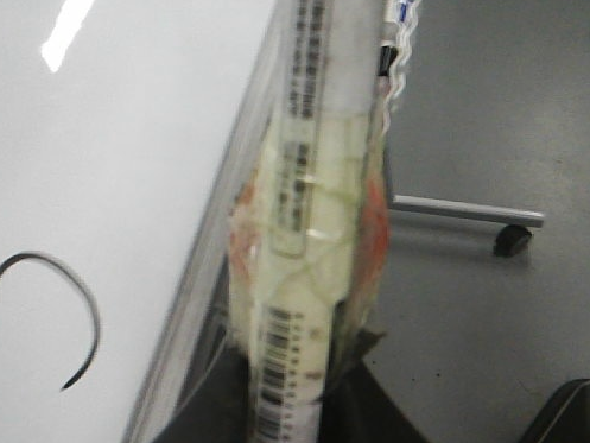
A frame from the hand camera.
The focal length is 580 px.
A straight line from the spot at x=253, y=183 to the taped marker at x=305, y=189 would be 1.1 cm long.
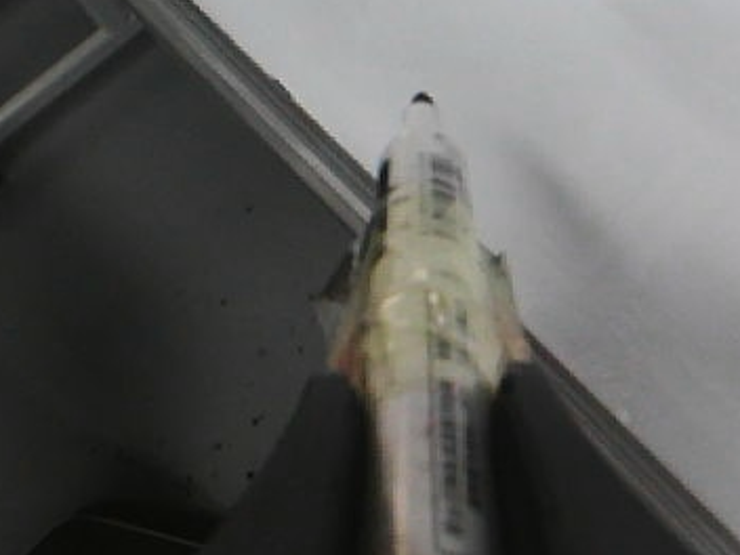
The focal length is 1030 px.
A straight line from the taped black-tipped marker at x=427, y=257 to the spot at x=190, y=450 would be 110.4 cm long.
